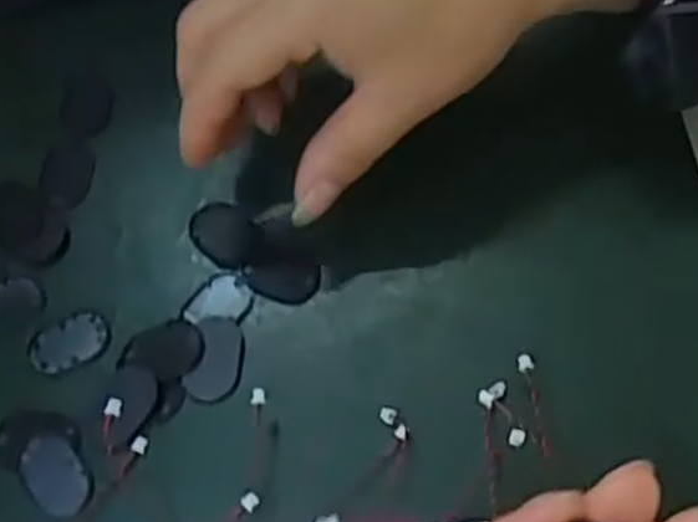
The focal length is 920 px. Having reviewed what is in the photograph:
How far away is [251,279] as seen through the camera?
332mm

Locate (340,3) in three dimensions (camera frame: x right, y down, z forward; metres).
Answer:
(-0.003, -0.077, 0.272)

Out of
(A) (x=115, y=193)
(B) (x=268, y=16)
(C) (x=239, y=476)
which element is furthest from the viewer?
(A) (x=115, y=193)

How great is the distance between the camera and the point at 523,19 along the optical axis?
0.283 m

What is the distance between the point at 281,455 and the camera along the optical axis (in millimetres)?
306

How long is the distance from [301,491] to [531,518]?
11.6 cm

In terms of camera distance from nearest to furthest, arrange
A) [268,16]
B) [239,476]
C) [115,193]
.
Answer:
[268,16] → [239,476] → [115,193]

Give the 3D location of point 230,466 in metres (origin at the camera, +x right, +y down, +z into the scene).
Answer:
(-0.038, 0.067, 0.306)

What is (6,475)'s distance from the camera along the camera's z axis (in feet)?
1.026

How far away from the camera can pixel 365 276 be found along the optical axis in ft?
1.078

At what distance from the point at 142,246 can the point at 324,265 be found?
0.069 metres

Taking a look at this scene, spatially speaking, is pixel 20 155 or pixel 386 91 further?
pixel 20 155

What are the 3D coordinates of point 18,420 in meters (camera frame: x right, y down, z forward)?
(-0.111, 0.054, 0.320)

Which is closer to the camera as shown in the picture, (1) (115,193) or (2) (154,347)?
(2) (154,347)

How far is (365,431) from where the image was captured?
30.7 cm

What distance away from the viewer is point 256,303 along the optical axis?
32.8 cm

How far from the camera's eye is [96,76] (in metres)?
0.378

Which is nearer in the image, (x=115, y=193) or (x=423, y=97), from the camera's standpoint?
(x=423, y=97)

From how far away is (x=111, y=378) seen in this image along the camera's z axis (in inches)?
12.71

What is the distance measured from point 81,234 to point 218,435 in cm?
9.7

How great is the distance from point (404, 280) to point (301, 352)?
0.044 metres

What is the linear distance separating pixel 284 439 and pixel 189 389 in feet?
0.123

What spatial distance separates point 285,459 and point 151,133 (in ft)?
0.467
